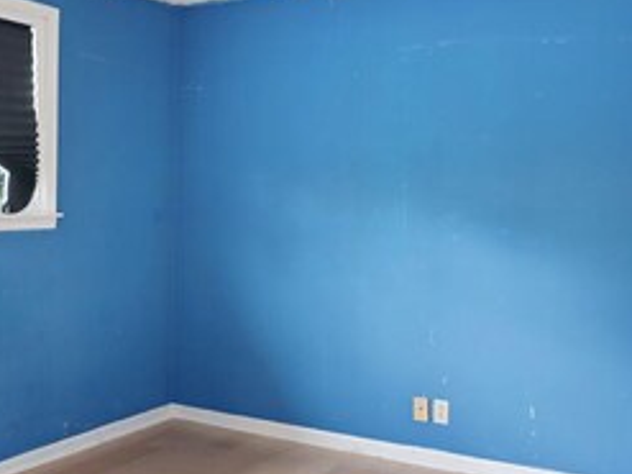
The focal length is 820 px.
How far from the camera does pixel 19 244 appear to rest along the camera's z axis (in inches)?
141

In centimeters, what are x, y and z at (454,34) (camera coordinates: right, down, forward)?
(62, -95, 394)

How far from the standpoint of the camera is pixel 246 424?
4497 millimetres

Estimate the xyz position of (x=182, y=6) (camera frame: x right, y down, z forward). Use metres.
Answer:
(-0.77, -1.33, 4.59)

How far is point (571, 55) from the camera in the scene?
12.2 feet

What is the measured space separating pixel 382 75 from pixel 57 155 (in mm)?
1640

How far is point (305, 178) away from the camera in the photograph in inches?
170

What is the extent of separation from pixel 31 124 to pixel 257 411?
1.96m

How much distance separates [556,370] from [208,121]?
2179 millimetres

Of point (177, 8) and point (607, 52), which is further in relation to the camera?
point (177, 8)

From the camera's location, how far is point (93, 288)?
4.04 meters

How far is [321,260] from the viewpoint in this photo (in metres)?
4.28

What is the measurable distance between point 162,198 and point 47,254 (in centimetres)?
95

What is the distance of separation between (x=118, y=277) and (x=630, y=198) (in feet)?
7.98

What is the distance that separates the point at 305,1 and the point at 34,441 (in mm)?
2583

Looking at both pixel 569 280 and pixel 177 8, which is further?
pixel 177 8

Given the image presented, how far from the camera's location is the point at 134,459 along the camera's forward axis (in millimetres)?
3899

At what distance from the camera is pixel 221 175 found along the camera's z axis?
178 inches

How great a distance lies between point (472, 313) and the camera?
13.0 feet

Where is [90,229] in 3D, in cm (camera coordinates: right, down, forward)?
(-115, -4, 402)
